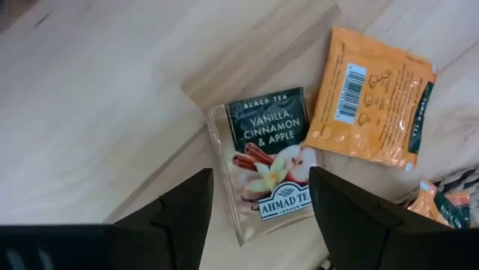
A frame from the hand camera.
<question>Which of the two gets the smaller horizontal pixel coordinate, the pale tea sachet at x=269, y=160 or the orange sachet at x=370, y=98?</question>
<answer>the pale tea sachet</answer>
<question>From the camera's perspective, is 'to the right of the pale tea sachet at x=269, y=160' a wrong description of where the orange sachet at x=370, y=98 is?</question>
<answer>no</answer>
